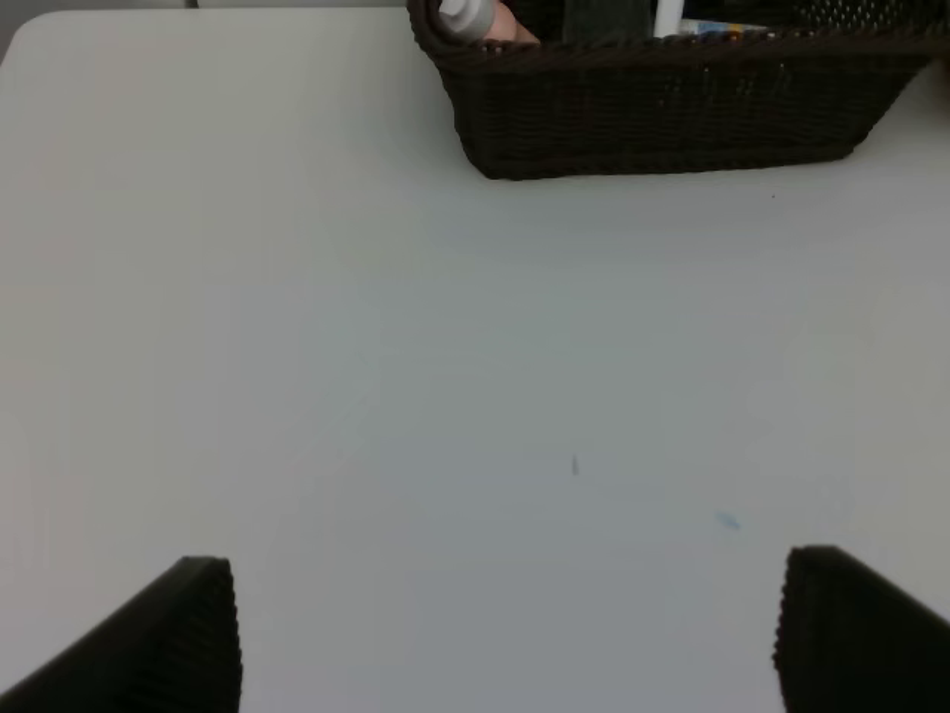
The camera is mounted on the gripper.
The remaining forward travel before the fingers are even with the dark basket at pixel (796, 92) is 368 mm.
The gripper's vertical error to the dark basket at pixel (796, 92), expressed in its own frame, is 21 mm up.
To line the gripper up with the dark basket at pixel (796, 92), it needs to move 156 mm to the right.
